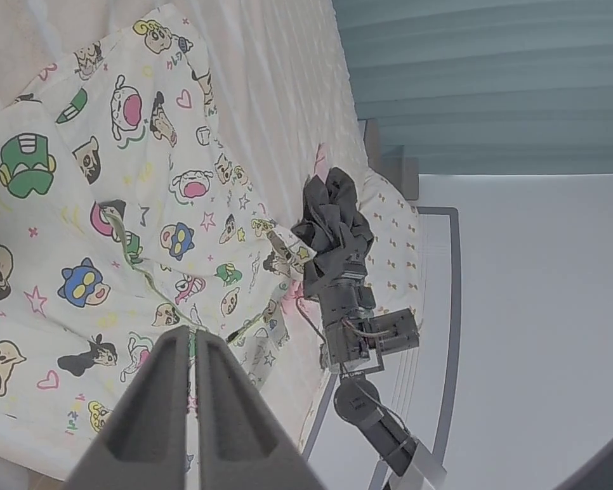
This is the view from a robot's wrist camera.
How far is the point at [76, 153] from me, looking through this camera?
8.4 in
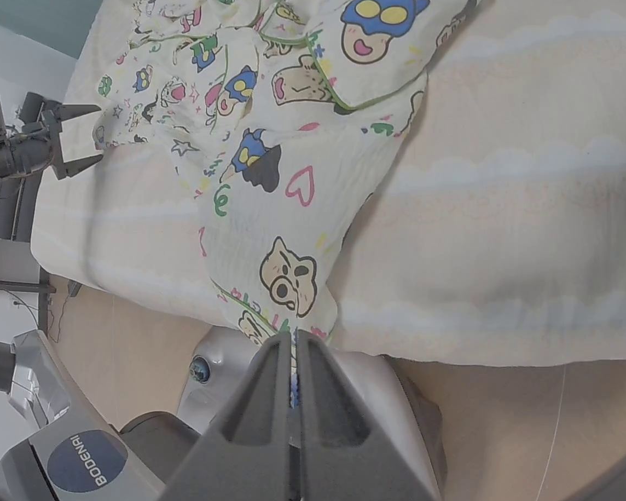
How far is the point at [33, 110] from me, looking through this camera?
54.9 in
